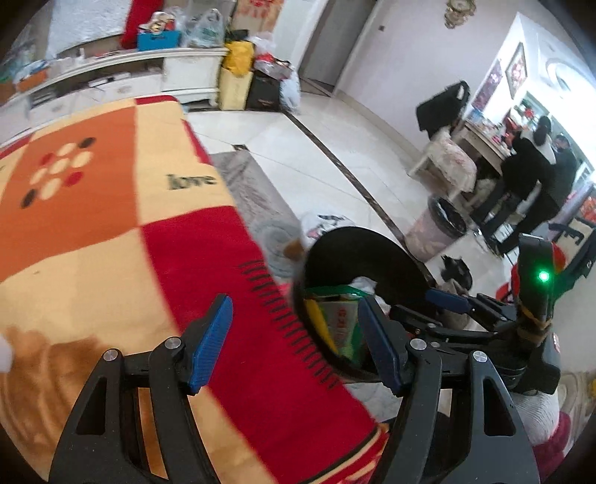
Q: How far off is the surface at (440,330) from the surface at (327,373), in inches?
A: around 3.8 inches
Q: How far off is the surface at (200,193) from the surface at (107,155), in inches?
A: around 6.6 inches
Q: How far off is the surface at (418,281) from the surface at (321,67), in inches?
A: around 158.4 inches
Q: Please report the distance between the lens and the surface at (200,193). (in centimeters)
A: around 22.9 centimeters
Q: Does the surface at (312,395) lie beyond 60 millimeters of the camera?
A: yes
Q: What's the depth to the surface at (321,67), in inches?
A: around 117.4 inches
